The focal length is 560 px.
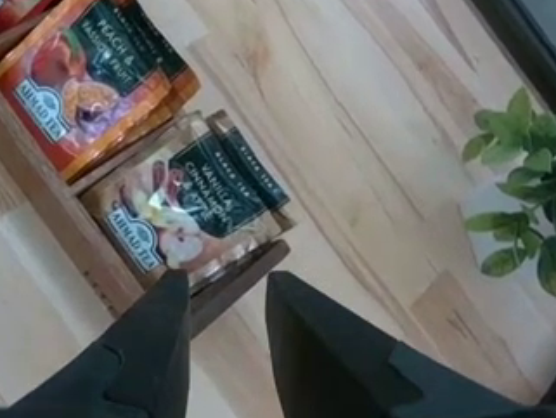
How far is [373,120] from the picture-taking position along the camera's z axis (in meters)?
0.401

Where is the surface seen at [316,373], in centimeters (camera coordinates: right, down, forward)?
(0.5, 2.3, 8.2)

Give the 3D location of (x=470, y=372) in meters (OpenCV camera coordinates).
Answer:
(0.120, 0.104, 0.391)

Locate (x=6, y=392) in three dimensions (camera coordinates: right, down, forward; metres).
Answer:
(-0.127, 0.087, 0.249)

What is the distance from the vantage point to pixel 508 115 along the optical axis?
0.342m

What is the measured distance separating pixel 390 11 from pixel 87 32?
0.862 feet

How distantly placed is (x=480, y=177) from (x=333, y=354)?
389mm

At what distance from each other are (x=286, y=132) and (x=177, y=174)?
12.9cm

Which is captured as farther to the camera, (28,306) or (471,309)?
(471,309)

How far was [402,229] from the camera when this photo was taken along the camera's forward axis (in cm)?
39.1

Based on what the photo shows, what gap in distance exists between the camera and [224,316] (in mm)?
316

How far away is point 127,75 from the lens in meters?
0.245

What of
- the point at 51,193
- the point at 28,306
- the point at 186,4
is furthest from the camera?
the point at 186,4

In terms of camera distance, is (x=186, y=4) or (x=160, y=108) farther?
(x=186, y=4)

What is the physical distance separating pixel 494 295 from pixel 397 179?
10.4 centimetres

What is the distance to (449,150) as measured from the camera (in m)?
0.429

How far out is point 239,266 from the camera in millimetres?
263

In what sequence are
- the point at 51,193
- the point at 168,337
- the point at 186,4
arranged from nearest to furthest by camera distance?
the point at 168,337 < the point at 51,193 < the point at 186,4

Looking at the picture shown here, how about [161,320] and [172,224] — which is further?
[172,224]

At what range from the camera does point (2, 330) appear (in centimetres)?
25.4

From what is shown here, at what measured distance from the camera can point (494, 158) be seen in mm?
337

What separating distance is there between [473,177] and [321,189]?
13.1cm

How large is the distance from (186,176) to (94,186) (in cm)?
4.4
